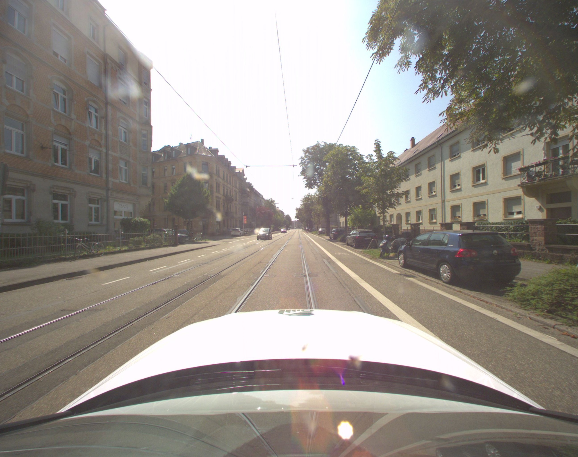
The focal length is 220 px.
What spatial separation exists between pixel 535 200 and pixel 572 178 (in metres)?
2.76

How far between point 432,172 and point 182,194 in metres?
29.5

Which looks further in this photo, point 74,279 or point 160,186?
point 160,186

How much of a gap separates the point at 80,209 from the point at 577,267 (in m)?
25.2

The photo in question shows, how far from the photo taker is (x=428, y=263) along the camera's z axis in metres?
7.00

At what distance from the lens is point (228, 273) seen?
7529 millimetres

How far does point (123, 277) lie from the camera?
720cm

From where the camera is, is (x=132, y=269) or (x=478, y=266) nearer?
(x=478, y=266)

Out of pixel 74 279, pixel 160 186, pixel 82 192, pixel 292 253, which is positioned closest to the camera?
pixel 74 279

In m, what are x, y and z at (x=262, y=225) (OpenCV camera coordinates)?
(-10.27, -0.73, 72.87)

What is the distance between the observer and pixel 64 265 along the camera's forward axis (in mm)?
8948

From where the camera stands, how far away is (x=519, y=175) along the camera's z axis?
1482cm

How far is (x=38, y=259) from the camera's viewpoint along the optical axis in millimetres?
9660

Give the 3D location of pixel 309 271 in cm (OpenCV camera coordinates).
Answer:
(57, 155, 758)

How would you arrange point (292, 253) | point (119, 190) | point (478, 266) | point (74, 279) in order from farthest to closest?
point (119, 190) → point (292, 253) → point (74, 279) → point (478, 266)

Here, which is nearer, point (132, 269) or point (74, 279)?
point (74, 279)

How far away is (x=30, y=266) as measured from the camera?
8.55m

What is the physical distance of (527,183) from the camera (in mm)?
13469

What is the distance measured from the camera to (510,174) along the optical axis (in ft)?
51.1

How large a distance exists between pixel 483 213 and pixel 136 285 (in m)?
23.6

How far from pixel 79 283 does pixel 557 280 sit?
11.7 metres

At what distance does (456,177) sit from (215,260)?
75.6 ft

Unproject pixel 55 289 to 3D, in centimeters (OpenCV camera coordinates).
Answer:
(-666, 171, 605)
